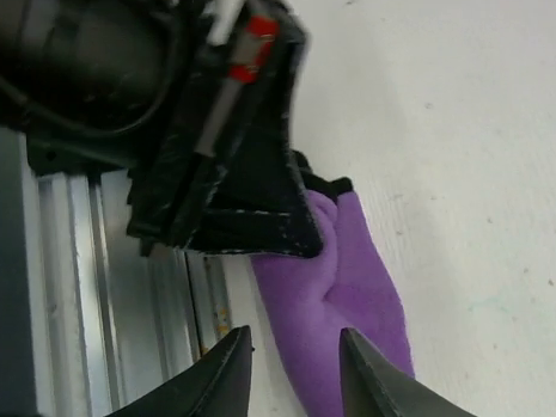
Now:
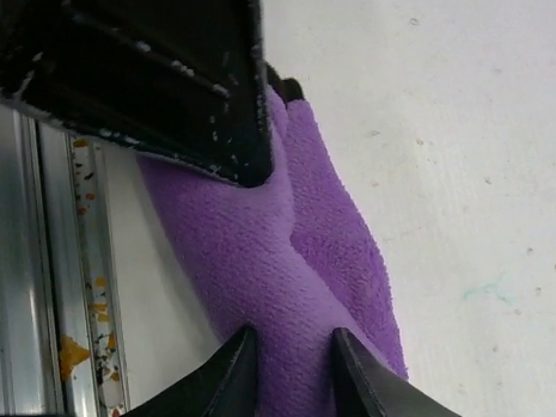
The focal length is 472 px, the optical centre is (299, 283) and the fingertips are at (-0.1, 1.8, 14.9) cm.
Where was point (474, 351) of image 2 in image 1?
[477, 349]
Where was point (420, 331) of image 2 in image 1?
[432, 338]
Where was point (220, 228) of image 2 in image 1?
[283, 289]
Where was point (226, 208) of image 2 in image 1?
[289, 274]
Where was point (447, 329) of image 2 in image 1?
[455, 335]
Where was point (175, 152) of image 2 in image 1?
[261, 249]
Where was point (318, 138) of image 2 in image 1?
[360, 216]
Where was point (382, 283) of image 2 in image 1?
[397, 314]
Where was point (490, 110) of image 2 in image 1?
[492, 164]
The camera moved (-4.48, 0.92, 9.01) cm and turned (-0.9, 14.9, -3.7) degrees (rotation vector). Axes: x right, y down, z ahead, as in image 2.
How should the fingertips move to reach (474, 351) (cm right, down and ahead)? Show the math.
Match in image 1: (477, 349)
Lens distortion: small
With the camera's turn undone = (477, 349) rotated by (0.9, -14.9, 3.7) degrees = (342, 345)
Shift in x = 342 − 474 = -132 px
Pixels from centre = 342 − 299 = 43 px
Depth = (focal length × move right − pixels from centre × move ahead) ÷ shift = (472 × (-4.48) − 43 × 9.01) ÷ (-132) = (-2114.56 − 387.43) ÷ (-132) = -2501.99 ÷ (-132) = 19.0 cm
Right of the camera = (x − centre x) × depth ÷ focal length = (474 − 299) × 19.0 ÷ 472 = 7.0 cm
Down from the camera = (y − centre y) × depth ÷ focal length = (351 − 283) × 19.0 ÷ 472 = 2.7 cm
From the fingertips = (right, down, depth) − fingertips = (7.0, 2.7, 19.0) − (-0.1, 1.8, 14.9) = (7.1, 0.9, 4.1) cm
Between the fingers? no
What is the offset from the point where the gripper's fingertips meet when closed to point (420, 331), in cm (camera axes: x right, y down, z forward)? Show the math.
Match in image 1: (432, 338)
Lens distortion: small
With the camera's turn undone = (432, 338) rotated by (0.9, -14.9, 3.7) degrees = (302, 333)
Shift in x = 302 − 420 = -118 px
Pixels from centre = 302 − 299 = 3 px
Depth = (focal length × move right − pixels from centre × move ahead) ÷ shift = (472 × (-4.48) − 3 × 9.01) ÷ (-118) = (-2114.56 − 27.03) ÷ (-118) = -2141.59 ÷ (-118) = 18.1 cm
Right of the camera = (x − centre x) × depth ÷ focal length = (420 − 299) × 18.1 ÷ 472 = 4.6 cm
Down from the camera = (y − centre y) × depth ÷ focal length = (331 − 283) × 18.1 ÷ 472 = 1.8 cm
From the fingertips = (right, down, depth) − fingertips = (4.6, 1.8, 18.1) − (-0.1, 1.8, 14.9) = (4.7, 0.0, 3.2) cm
Between the fingers? no
